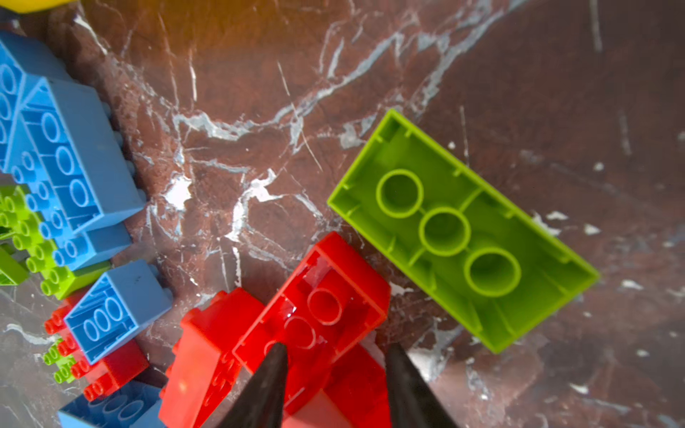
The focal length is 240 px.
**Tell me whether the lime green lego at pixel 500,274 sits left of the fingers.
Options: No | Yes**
No

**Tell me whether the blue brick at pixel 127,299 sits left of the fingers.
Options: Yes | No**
Yes

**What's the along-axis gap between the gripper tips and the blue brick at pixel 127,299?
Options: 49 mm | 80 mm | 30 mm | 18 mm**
30 mm

